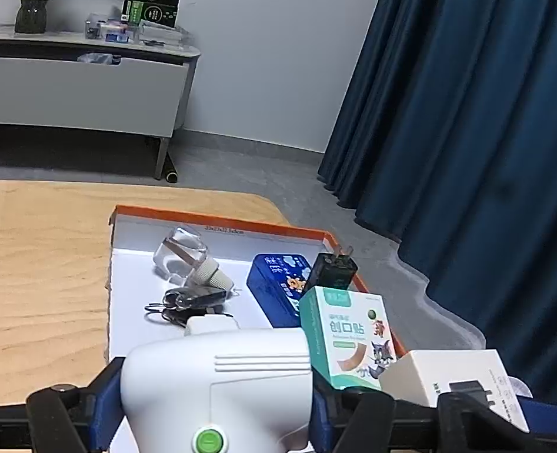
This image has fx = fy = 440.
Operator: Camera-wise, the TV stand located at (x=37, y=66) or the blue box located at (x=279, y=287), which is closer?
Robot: The blue box.
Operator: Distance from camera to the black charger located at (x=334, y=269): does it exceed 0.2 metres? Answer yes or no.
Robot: Yes.
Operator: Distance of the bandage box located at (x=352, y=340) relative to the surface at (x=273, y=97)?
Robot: Approximately 1.646 metres.
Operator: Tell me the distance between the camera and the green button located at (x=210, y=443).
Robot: Approximately 0.103 metres.
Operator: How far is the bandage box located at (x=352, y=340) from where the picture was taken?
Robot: Approximately 0.332 metres.
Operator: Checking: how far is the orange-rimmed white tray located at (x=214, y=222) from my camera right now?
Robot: Approximately 0.437 metres.
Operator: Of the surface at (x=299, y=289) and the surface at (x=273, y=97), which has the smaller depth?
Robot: The surface at (x=299, y=289).
